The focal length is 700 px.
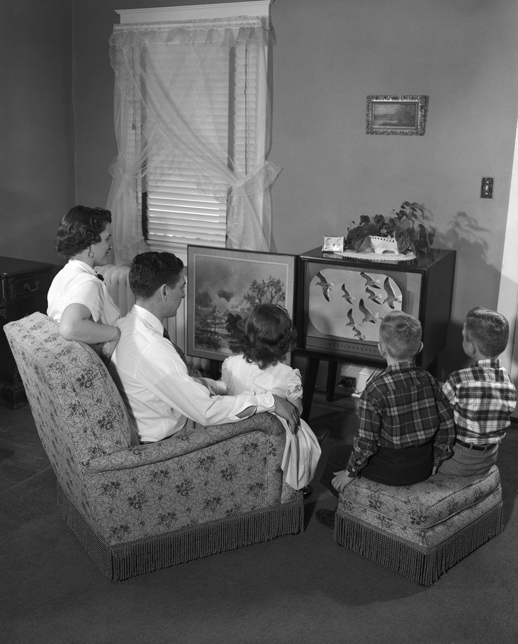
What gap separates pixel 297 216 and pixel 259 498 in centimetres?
236

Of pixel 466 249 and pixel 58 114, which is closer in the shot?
pixel 466 249

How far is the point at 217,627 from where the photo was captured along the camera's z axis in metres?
2.47

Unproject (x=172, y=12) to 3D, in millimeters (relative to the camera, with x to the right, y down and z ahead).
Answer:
(-593, -2122, 4785)

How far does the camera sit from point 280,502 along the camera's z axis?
295 centimetres

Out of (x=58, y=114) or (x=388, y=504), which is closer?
(x=388, y=504)

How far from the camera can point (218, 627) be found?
2.47m

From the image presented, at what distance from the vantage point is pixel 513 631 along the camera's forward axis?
2.46m

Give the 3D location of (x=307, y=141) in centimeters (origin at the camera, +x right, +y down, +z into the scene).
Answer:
(32, -119, 458)

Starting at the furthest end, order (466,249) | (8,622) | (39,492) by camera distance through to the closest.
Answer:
1. (466,249)
2. (39,492)
3. (8,622)

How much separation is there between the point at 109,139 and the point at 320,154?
68.2 inches

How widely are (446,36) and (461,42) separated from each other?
0.31 ft

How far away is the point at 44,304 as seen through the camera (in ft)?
14.9

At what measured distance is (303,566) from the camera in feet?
9.29

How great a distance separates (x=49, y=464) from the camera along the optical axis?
368 centimetres

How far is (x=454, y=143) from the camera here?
4.14m

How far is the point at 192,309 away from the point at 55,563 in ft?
6.21

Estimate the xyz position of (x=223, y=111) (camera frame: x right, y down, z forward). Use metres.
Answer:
(-0.24, -1.43, 4.76)

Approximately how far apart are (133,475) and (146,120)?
3.21m

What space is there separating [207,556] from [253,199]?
8.68 feet

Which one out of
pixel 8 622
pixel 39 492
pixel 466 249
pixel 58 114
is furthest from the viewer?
pixel 58 114

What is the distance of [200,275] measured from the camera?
4273 millimetres

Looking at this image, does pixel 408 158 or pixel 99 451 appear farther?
pixel 408 158
